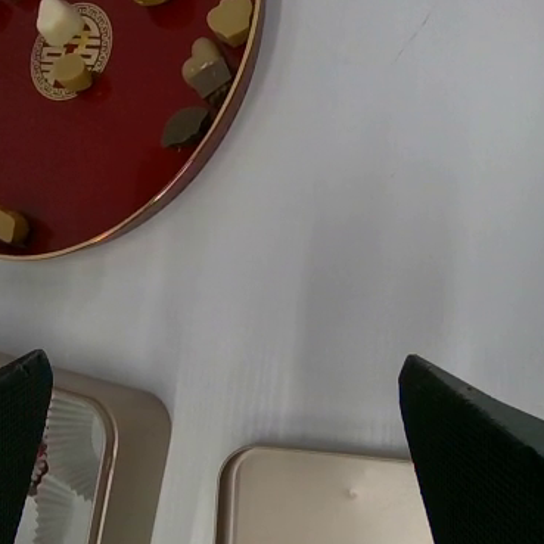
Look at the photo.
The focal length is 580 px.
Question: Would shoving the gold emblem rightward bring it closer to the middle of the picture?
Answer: yes

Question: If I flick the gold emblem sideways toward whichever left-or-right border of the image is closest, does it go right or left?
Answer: left

